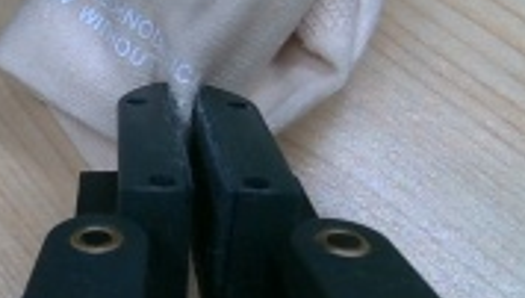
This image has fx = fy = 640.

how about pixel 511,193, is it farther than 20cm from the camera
Nope.
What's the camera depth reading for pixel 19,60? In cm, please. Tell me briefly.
Around 9.9cm.
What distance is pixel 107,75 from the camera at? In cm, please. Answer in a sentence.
It's about 9.7cm away.
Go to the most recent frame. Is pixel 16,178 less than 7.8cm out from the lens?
Nope.
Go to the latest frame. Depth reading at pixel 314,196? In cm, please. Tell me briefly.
11.8cm from the camera.
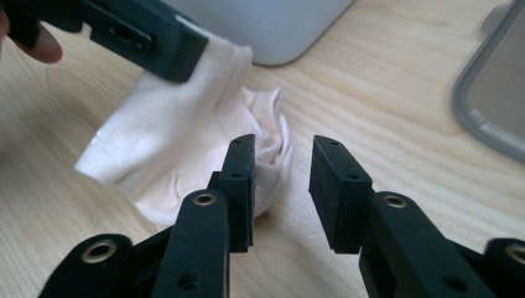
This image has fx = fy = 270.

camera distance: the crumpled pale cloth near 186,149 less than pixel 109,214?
Yep.
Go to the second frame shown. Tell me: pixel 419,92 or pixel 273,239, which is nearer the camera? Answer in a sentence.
Pixel 273,239 is nearer the lens.
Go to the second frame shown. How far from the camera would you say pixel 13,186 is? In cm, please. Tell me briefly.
15.7cm from the camera.
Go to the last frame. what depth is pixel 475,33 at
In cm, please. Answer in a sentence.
Its depth is about 20.2cm.
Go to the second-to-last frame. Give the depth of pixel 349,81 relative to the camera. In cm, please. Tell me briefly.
12.6cm or so.
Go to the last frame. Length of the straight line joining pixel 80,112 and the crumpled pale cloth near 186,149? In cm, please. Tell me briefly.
Close to 12.5cm.
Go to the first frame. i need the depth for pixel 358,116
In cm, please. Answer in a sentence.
It's about 12.4cm away.
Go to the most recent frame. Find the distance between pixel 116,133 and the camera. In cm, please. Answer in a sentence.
Pixel 116,133 sits about 9.9cm away.
